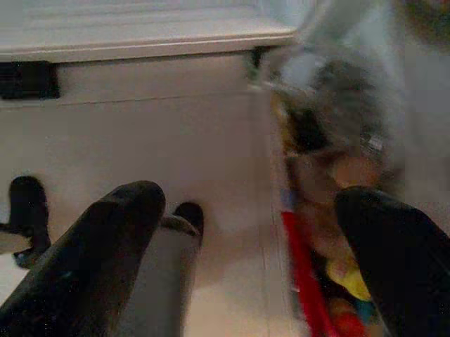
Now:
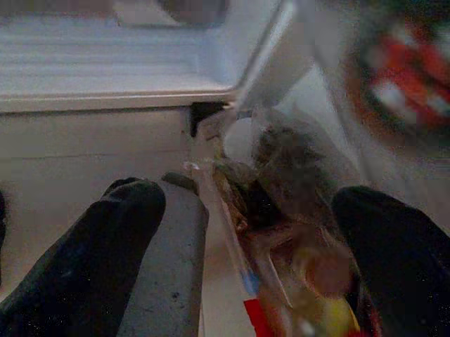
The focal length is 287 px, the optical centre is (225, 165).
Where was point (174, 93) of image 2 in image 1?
[237, 37]
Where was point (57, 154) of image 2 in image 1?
[138, 95]
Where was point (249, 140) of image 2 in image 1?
[310, 75]
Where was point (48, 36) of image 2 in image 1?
out of view
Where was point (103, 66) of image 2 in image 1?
[176, 13]
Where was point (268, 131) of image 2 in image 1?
[329, 64]
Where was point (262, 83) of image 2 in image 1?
[325, 20]
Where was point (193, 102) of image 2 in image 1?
[254, 46]
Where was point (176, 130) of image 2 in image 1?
[238, 72]
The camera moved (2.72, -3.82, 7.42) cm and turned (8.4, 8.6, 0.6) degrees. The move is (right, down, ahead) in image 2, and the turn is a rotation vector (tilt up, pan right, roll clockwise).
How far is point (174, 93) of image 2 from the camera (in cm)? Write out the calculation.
In image 1: (237, 37)
Lens distortion: small
Corrected for the turn = (237, 37) rotated by (-8.4, -8.6, -0.6) degrees = (193, 84)
Shift in x = 193 - 174 = 19 px
Pixels from centre = 193 - 225 = -32 px
Depth = (focal length * move right - pixels from centre * move ahead) / shift = (287 * 2.72 - (-32) * 7.42) / 19 = (780.64 - (-237.44)) / 19 = 1018.08 / 19 = 53.6 cm
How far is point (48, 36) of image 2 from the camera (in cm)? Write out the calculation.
In image 1: out of view, so can't triangulate
Depth: about 43.4 cm
